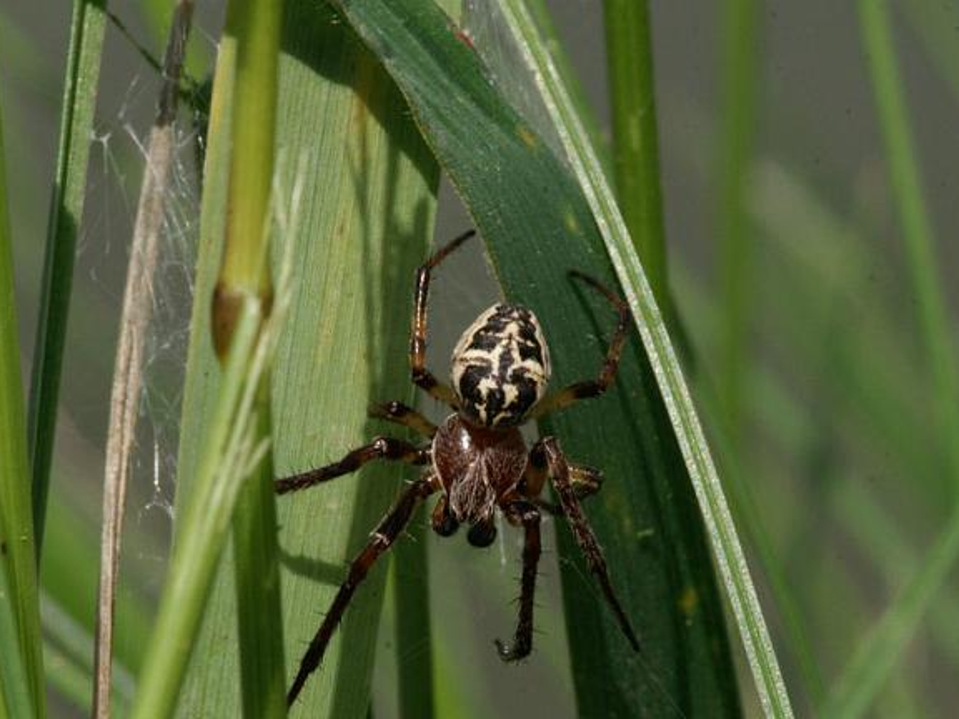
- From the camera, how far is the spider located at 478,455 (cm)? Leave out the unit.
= 10.3
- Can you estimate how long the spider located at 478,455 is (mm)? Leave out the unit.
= 24
